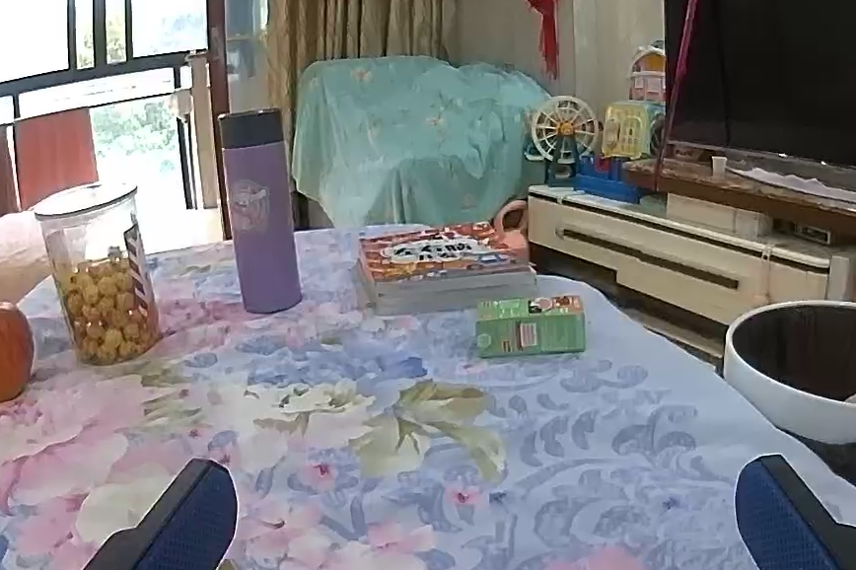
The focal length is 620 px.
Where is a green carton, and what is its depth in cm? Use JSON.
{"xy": [532, 326], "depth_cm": 46.0}
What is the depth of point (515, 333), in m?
0.460
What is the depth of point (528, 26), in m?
2.374
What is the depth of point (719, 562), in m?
0.249
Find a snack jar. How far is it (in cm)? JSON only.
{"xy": [99, 274], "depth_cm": 44.4}
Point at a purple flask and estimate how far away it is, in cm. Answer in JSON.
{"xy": [260, 212], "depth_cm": 53.2}
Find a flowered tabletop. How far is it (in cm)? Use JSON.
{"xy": [380, 502], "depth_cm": 30.2}
